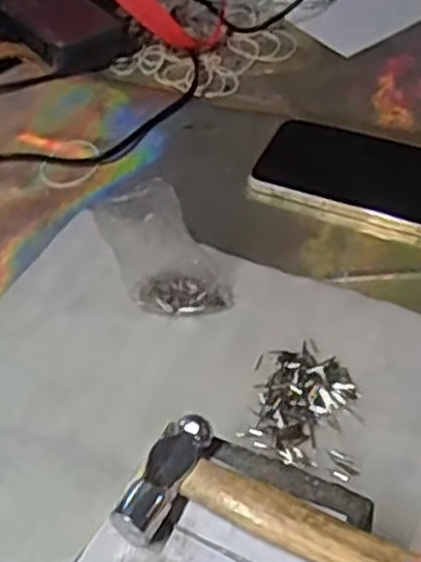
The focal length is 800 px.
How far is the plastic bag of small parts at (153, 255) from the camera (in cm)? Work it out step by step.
Edges: (139, 185), (200, 315)
Real span ~ 8.5 cm
Span in the image = sqrt((200 - 139)**2 + (315 - 185)**2) = 144 px
Depth = focal length * real span / span in the image = 800 * 8.5 / 144 = 47.2 cm
